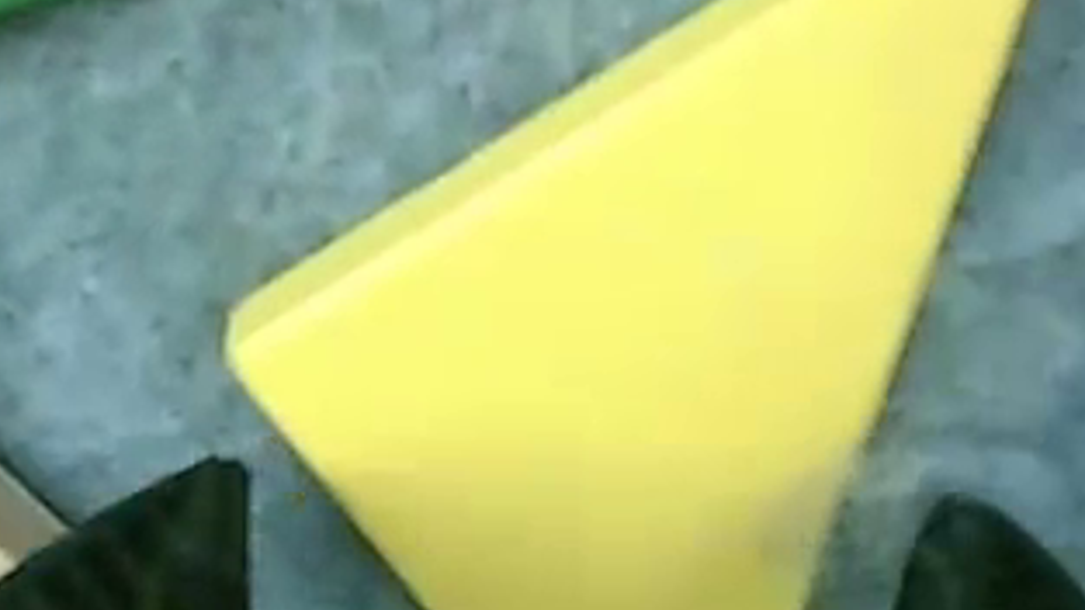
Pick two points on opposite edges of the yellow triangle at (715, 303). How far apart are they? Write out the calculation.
Physical size ≈ 3.8 cm
Opposite edges: (414, 192), (895, 370)
Size in pixels = sqrt((895 - 414)^2 + (370 - 192)^2) = 513 px
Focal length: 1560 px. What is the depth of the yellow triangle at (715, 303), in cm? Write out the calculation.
Depth = focal length * physical size / size in pixels = 1560 * 3.8 / 513 = 11.6 cm
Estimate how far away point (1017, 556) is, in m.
0.11
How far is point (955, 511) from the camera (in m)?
0.12
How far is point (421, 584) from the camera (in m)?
0.12
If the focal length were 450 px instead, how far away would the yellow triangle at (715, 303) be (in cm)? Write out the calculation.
Depth = focal length * physical size / size in pixels = 450 * 3.8 / 513 = 3.3 cm
